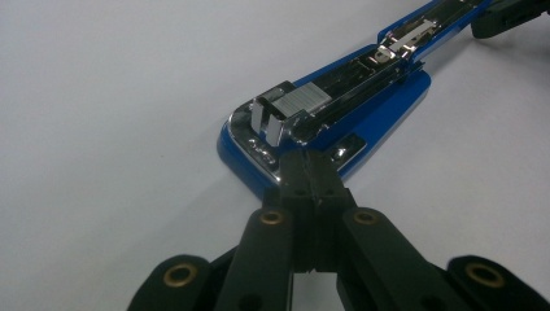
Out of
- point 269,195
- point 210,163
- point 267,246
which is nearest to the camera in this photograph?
point 267,246

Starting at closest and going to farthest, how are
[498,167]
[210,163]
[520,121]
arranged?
[210,163] → [498,167] → [520,121]

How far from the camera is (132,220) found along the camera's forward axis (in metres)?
0.11

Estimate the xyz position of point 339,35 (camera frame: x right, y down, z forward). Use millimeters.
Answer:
(47, -89, 208)

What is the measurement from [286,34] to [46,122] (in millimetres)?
152

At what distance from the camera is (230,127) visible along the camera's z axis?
125 mm

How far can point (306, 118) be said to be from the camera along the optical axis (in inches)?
4.41

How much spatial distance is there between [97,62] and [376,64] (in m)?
0.15

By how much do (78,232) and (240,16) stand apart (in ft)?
0.57

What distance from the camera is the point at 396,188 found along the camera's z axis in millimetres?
137

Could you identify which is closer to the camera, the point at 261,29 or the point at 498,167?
the point at 498,167

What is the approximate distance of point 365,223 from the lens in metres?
0.07

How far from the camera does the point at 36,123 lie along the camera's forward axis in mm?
132

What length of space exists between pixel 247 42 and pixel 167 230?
0.13 metres

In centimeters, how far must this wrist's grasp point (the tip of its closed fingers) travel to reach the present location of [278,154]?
1.1

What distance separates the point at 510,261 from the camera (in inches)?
4.86

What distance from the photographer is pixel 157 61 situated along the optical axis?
0.17 m

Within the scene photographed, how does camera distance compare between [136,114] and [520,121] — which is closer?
[136,114]

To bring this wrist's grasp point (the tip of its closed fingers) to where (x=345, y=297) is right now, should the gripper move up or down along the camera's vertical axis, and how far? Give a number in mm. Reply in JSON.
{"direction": "down", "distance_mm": 28}

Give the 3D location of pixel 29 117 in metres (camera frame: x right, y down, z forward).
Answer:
(-0.118, -0.018, 0.133)

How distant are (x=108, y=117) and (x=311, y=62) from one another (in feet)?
0.41

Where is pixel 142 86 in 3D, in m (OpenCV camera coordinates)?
(-0.073, -0.038, 0.154)

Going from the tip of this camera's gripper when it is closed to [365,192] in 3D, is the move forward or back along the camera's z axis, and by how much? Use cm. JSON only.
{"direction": "forward", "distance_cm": 2.0}

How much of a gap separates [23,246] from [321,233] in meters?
0.11

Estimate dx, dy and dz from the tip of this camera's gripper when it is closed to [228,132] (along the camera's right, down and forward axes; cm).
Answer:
(-3.0, -1.8, 1.1)

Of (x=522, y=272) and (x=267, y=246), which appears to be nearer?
(x=267, y=246)

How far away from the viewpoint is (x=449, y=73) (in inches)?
7.84
